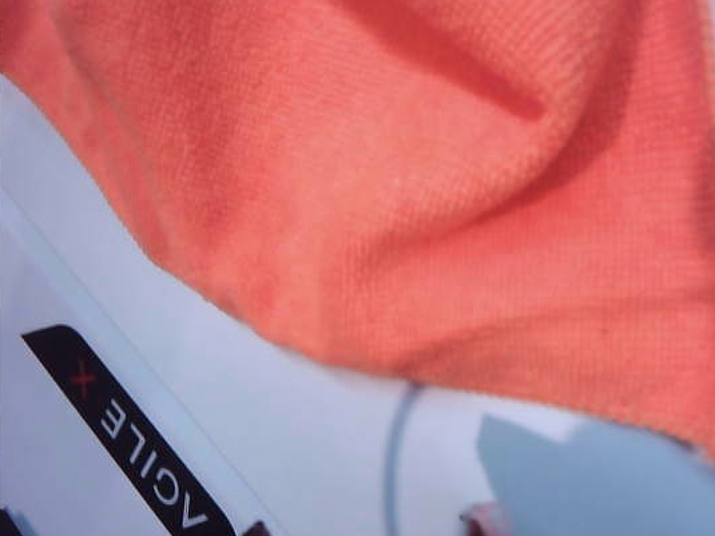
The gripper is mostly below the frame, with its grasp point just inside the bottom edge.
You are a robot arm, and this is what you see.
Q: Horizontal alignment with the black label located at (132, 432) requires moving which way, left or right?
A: Left.
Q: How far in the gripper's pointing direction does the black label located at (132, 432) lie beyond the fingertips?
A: 9.9 centimeters.
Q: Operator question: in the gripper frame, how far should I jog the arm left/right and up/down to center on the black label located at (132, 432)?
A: Left 10.0 centimeters, down 7.7 centimeters.
